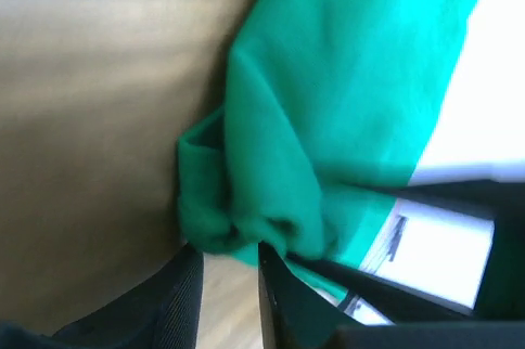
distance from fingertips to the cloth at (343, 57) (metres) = 0.07
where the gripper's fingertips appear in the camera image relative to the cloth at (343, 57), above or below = below
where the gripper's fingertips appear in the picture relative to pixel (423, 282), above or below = above
